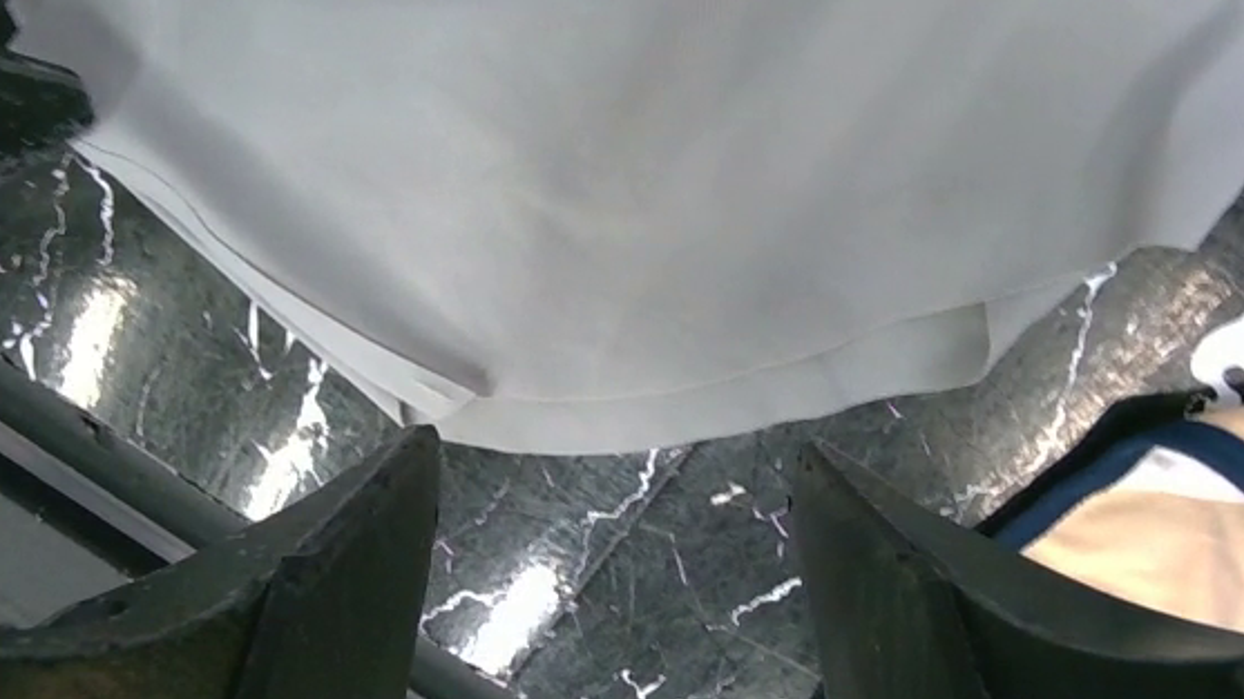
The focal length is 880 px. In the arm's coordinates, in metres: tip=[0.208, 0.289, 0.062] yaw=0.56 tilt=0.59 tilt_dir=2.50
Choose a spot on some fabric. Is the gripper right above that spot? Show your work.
Fabric: pixel (633, 121)
Going straight down, the gripper lands at: (664, 358)
Error right in the image ≈ -0.007 m
Error up in the image ≈ 0.051 m
Image right, in the arm's axes = (cos(yaw), sin(yaw)) = (cos(0.56), sin(0.56)) = (0.847, 0.531)
Image up, in the arm's axes = (-sin(yaw), cos(yaw)) = (-0.531, 0.847)
Move = error right * image right + error up * image up = -0.007 * (0.847, 0.531) + 0.051 * (-0.531, 0.847) = (-0.033, 0.039) m
Target = tip + move = (0.208, 0.289) + (-0.033, 0.039) = (0.175, 0.328) m
Length of the move = sqrt((-0.033)^2 + 0.039^2) = 0.051 m
Lined up (within 0.02 m)? 0.051 >= 0.02, so no
